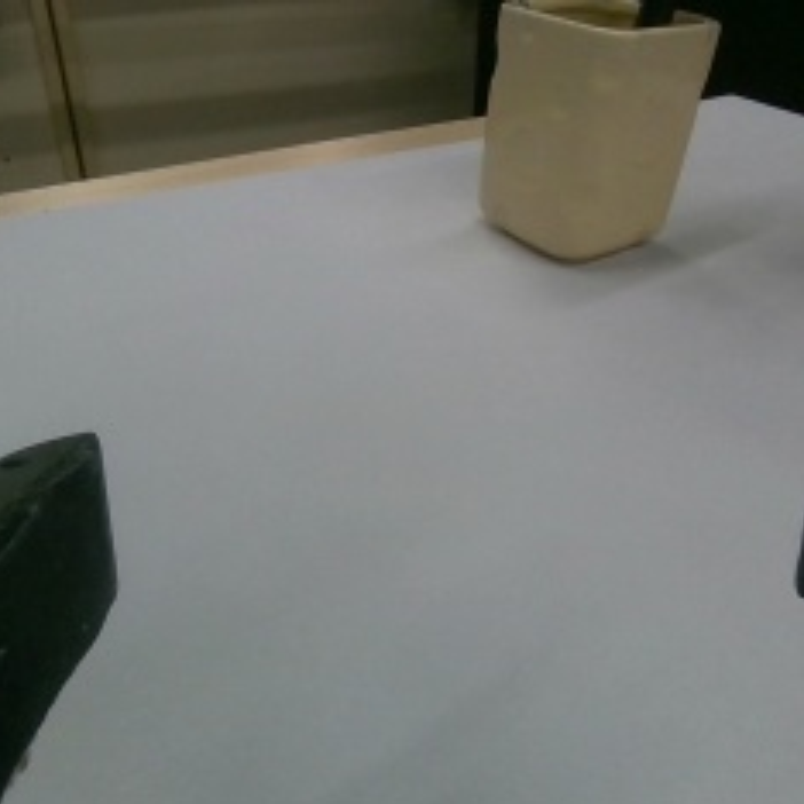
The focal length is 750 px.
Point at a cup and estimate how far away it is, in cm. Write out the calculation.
Pixel: (596, 132)
Edge pixels: (489, 113), (690, 140)
Size in the image = sqrt((690 - 489)^2 + (140 - 113)^2) = 203 px
Actual size: about 9.8 cm
Depth = focal length * actual size / size in the image = 750 * 9.8 / 203 = 36.2 cm
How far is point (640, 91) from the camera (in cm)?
32.6
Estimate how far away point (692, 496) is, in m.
0.24
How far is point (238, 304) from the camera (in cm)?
33.1
